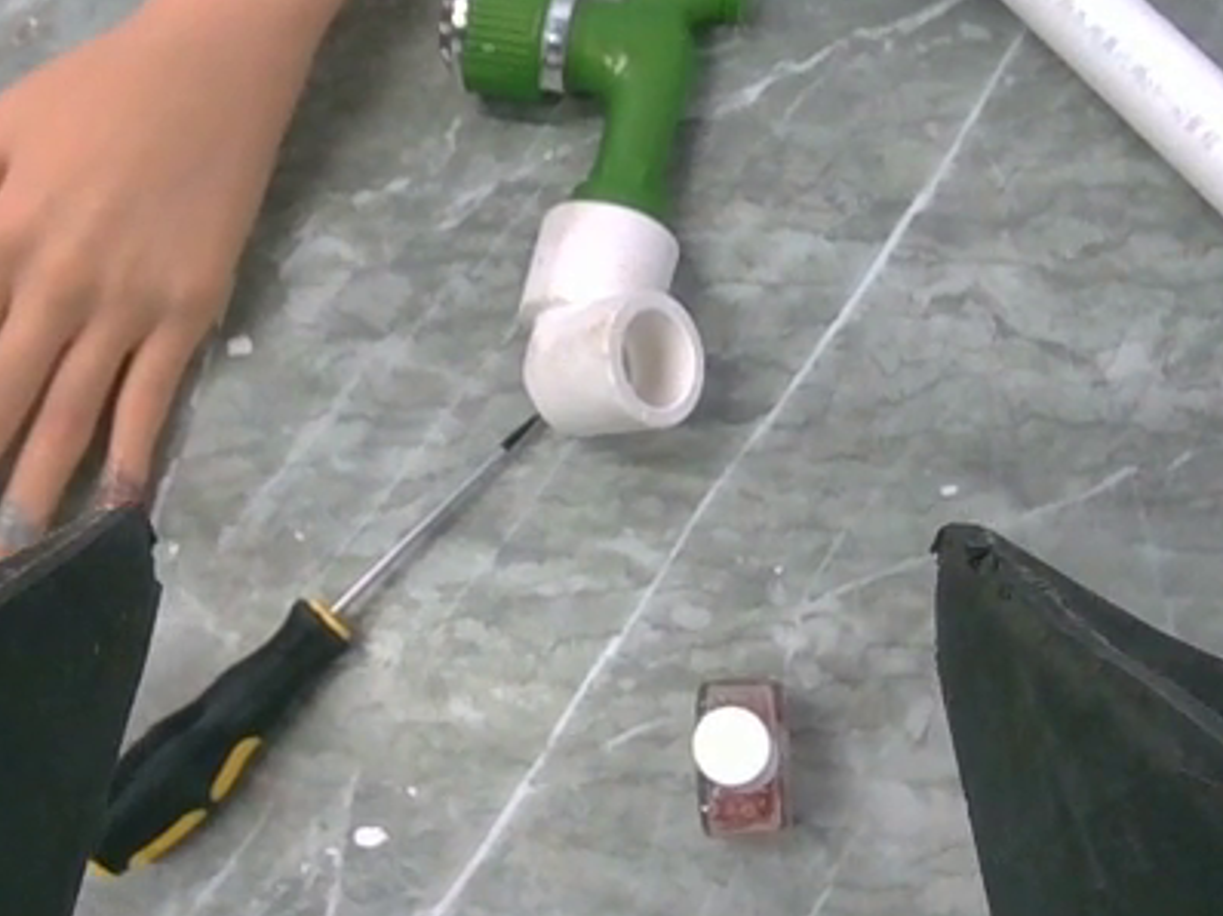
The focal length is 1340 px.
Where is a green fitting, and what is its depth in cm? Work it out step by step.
Location: (539, 38)
Edge pixels: (443, 18), (689, 86)
Apparent span = √((689 - 443)² + (86 - 18)²) = 255 px
Physical span ≈ 7.1 cm
Depth = focal length · physical span / apparent span = 1340 · 7.1 / 255 = 37.3 cm
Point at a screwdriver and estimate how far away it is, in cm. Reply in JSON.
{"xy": [185, 766], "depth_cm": 32.9}
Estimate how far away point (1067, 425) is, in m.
0.345
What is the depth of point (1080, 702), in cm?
10.2
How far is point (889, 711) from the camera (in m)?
0.329
